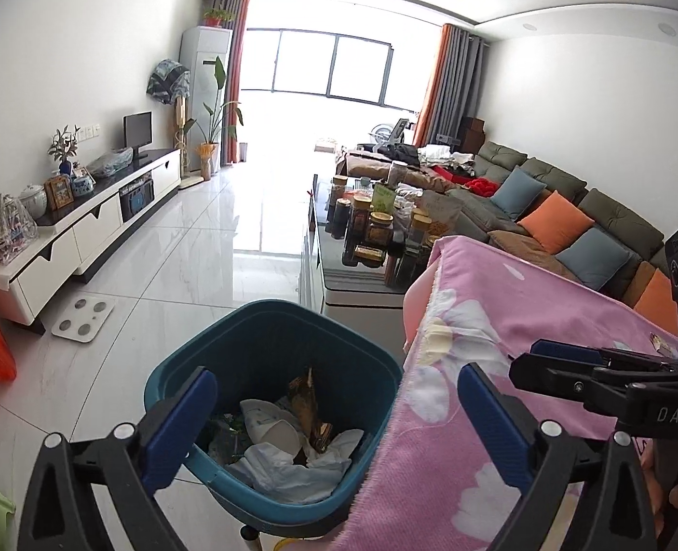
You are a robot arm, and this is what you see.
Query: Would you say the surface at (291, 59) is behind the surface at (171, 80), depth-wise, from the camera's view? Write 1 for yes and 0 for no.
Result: 1
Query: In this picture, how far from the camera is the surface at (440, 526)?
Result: 0.1 metres.
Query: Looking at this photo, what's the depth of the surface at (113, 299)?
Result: 1.1 metres.
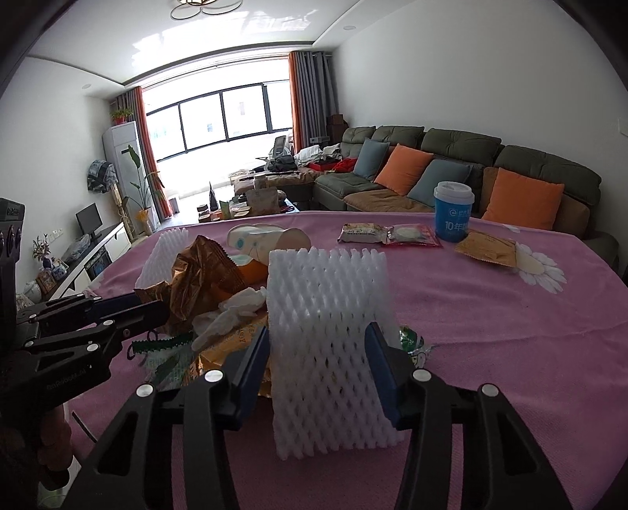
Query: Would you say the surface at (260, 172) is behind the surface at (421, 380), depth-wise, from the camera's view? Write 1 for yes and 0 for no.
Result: 1
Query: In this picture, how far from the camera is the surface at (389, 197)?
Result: 1.4 metres.
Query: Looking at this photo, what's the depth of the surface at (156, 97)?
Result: 2.5 metres.
